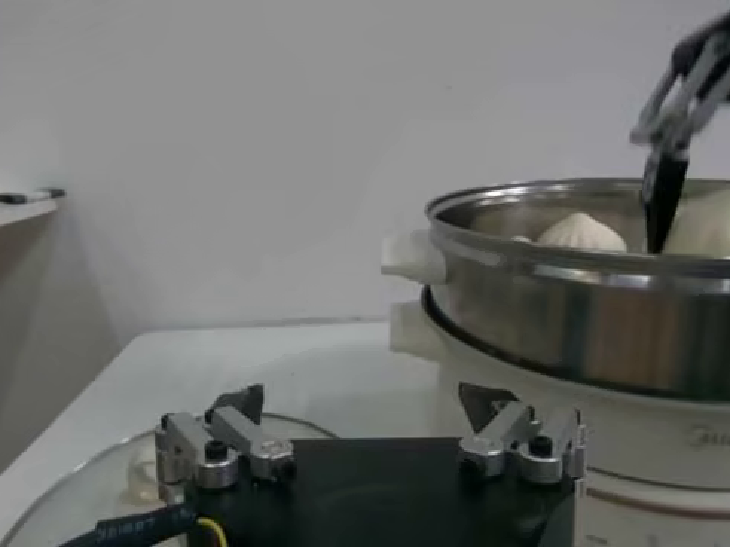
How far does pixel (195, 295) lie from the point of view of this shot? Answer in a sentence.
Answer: Pixel (195, 295) has a depth from the camera of 71.7 cm.
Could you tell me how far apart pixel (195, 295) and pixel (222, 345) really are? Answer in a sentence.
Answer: Measured point to point, pixel (195, 295) and pixel (222, 345) are 9.9 cm apart.
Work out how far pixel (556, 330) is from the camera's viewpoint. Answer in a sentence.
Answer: The picture puts pixel (556, 330) at a depth of 26.5 cm.
